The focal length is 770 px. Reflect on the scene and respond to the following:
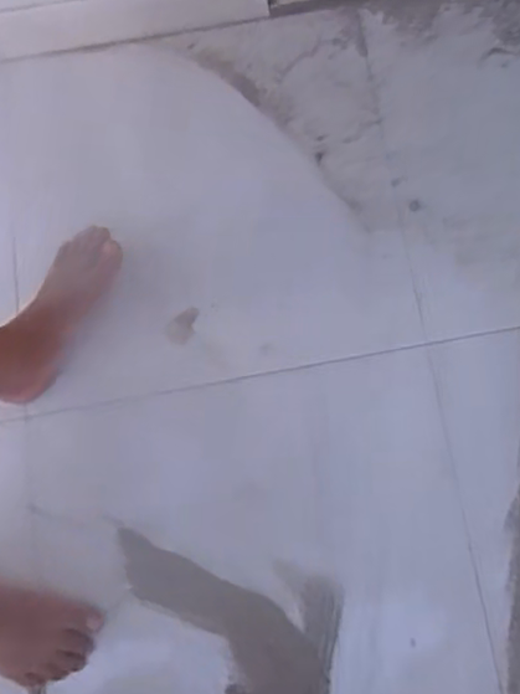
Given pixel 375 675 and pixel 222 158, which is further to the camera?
pixel 222 158

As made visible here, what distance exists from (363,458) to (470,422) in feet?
0.447

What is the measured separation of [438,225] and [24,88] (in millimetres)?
617

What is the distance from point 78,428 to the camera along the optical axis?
3.190 feet

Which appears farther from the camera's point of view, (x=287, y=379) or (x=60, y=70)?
(x=60, y=70)

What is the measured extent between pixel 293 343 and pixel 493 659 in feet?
1.372

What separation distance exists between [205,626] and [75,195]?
2.055 ft

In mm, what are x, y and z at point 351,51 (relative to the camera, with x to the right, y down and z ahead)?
(125, -403, 1003)

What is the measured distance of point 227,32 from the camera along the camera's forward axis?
1.043 m

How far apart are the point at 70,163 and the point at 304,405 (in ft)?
1.682

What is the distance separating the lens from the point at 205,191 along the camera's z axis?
1051 millimetres

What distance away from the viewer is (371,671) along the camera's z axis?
896 mm

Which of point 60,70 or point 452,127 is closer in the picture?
point 452,127

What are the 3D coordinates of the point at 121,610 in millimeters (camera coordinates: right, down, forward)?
(-156, 296, 940)

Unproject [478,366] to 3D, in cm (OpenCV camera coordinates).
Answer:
(26.5, 2.4, 92.3)

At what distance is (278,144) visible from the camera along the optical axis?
1018mm

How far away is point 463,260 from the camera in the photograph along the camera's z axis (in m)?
0.940

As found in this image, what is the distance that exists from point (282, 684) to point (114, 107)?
2.529ft

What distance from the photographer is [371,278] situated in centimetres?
95.4

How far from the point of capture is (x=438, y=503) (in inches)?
35.90

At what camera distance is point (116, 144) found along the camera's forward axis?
1106 millimetres
